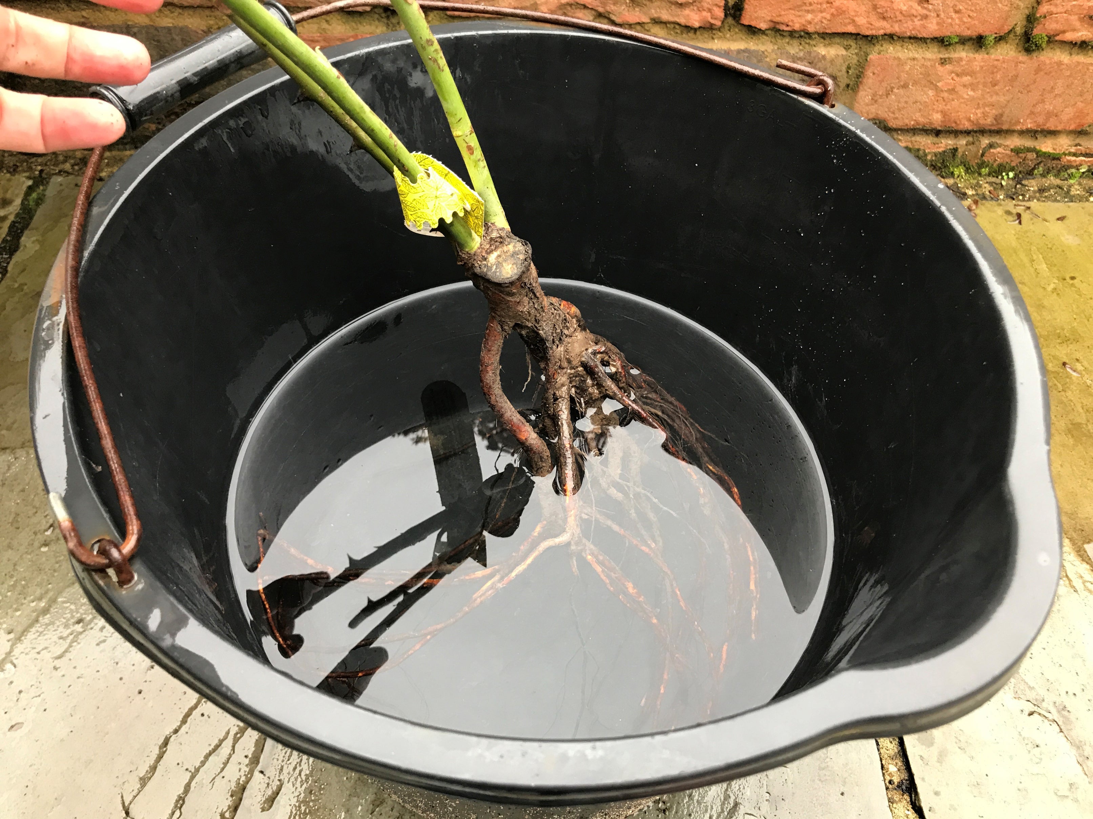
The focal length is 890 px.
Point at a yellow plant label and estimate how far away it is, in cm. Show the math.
Position in the image: (437, 198)
Edge pixels: (395, 179), (482, 218)
Size in pixels = √((482 − 395)² + (218 − 179)²) = 95 px
True size ≈ 3.0 cm
Distance = focal length × true size / size in pixels = 890 × 3.0 / 95 = 28.1 cm
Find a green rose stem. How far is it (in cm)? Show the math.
Position in the image: (318, 95)
Edge pixels: (233, 14), (393, 169)
Size in pixels = √((393 − 233)² + (169 − 14)²) = 223 px
True size ≈ 6.6 cm
Distance = focal length × true size / size in pixels = 890 × 6.6 / 223 = 26.3 cm
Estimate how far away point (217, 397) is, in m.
0.376
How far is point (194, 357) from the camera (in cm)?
35.7
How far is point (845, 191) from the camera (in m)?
0.345
